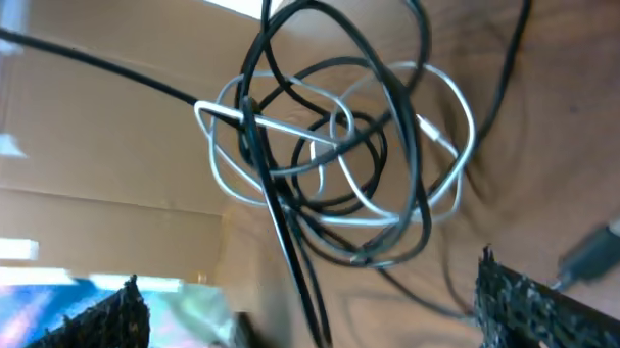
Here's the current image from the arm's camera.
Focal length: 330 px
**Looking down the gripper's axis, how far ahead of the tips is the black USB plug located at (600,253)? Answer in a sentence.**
That'd be 0.055 m.

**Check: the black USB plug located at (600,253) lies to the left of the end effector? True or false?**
false

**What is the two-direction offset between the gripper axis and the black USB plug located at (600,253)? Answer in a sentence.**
You'd move 0.140 m to the right and 0.023 m down.

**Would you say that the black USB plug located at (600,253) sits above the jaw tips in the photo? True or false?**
True.

